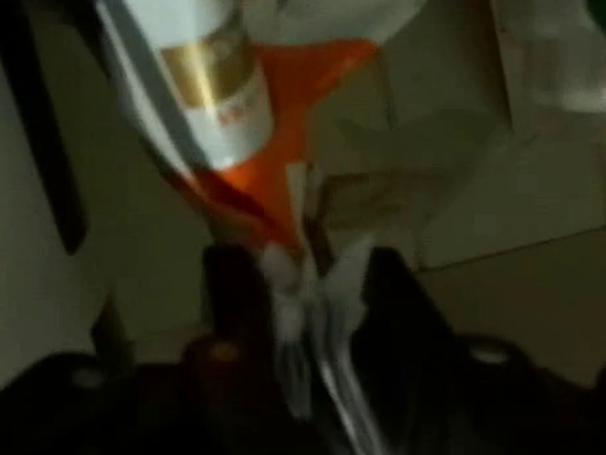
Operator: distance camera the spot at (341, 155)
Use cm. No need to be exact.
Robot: 41 centimeters
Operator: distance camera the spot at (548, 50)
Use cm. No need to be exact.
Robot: 19 centimeters
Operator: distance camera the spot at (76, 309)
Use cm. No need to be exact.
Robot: 16 centimeters
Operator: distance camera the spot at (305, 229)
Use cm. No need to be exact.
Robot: 16 centimeters
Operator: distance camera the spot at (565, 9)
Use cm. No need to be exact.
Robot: 18 centimeters
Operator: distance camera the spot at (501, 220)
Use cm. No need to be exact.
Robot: 43 centimeters
